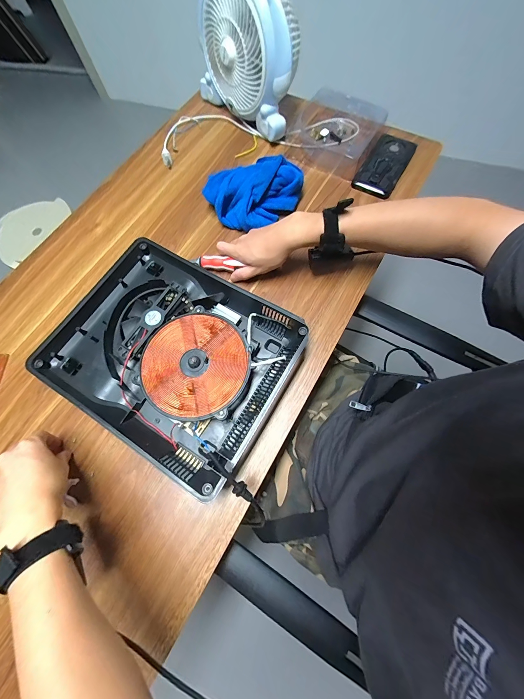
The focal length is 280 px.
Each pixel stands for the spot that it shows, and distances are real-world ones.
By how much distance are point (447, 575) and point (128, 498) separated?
37.9 centimetres

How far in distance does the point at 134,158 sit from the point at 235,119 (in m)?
0.258

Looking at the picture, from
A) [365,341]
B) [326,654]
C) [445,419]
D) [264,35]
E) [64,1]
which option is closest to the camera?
[445,419]

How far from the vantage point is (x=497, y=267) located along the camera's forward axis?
32.2 cm

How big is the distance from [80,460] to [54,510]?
5.55 inches

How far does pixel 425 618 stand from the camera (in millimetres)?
218

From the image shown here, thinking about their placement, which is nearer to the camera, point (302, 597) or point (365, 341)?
point (302, 597)

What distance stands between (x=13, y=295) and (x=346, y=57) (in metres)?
0.774

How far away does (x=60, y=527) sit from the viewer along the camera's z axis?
29.0cm

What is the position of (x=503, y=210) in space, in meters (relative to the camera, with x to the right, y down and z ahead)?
(0.291, -0.168, 0.335)

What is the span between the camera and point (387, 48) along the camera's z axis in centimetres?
42.6

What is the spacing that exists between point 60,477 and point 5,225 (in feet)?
3.289

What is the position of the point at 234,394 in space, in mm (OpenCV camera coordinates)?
(-38, 61, 395)

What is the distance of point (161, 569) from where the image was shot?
0.379 meters

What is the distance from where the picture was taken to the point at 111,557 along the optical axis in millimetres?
385

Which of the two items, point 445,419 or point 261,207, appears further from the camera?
point 261,207

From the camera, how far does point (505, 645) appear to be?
0.178 meters

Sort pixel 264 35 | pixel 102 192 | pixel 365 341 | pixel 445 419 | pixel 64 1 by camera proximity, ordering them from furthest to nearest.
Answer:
pixel 64 1
pixel 365 341
pixel 102 192
pixel 264 35
pixel 445 419

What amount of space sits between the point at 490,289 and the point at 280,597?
0.517 metres

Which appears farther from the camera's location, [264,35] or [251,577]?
[264,35]

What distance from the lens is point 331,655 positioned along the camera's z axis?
421mm

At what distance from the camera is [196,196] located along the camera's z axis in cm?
60.3

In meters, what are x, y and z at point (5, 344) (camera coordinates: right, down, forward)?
(-0.449, -0.009, 0.496)
